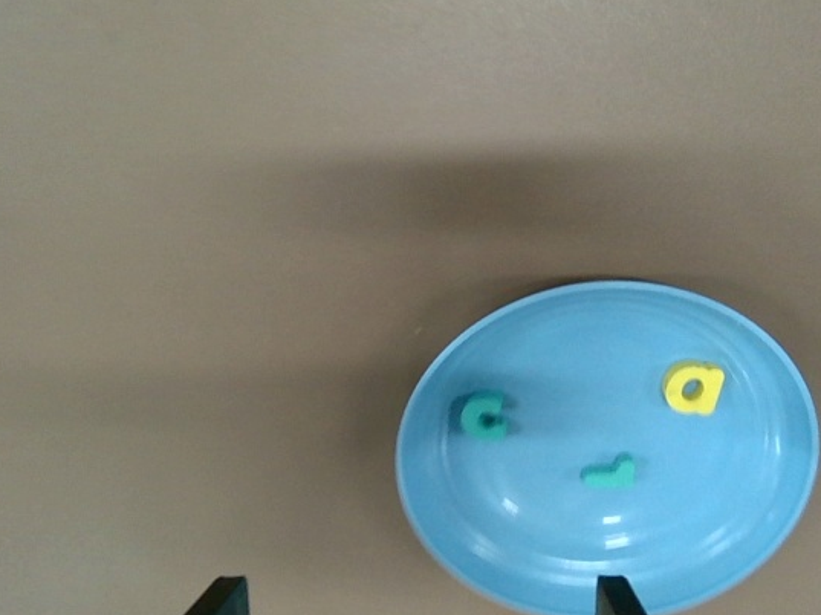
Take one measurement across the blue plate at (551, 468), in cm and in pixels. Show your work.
Physical size ~ 19.4 cm
Opposite edges: (398, 471), (817, 429)
Size in the image = sqrt((817 - 398)**2 + (471 - 429)**2) = 421 px
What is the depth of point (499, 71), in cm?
23.3
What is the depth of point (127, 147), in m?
0.256
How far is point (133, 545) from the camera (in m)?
0.363
